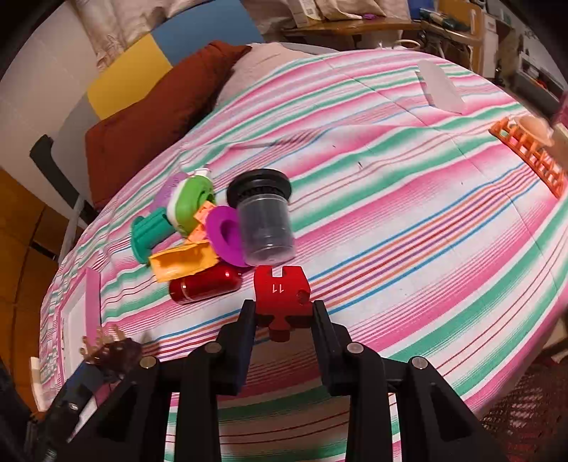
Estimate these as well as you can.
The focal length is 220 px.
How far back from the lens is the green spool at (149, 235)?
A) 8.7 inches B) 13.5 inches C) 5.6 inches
A) 8.7 inches
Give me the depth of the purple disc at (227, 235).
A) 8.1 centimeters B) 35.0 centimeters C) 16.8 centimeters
C) 16.8 centimeters
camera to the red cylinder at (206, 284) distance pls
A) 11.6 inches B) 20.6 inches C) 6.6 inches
C) 6.6 inches
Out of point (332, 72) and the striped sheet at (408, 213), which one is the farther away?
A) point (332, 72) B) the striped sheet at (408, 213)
A) point (332, 72)
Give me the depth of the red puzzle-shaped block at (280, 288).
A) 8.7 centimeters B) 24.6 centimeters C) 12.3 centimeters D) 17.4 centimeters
C) 12.3 centimeters
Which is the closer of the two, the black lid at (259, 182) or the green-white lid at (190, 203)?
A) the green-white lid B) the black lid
B) the black lid
